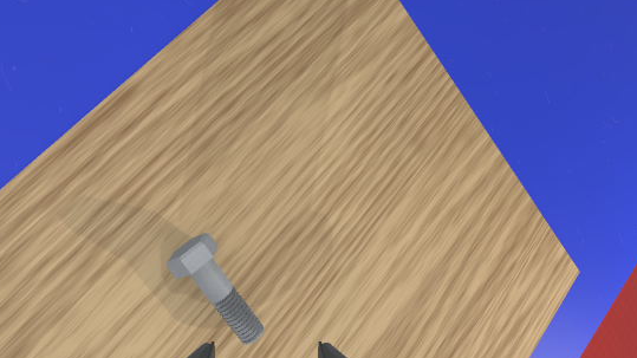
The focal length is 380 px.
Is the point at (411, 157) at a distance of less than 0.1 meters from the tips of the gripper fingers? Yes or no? No
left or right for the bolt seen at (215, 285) Left
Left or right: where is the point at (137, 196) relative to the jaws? Left
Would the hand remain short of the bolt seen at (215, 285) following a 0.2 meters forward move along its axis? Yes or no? No
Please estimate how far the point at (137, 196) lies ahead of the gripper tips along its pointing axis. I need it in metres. 0.090 meters
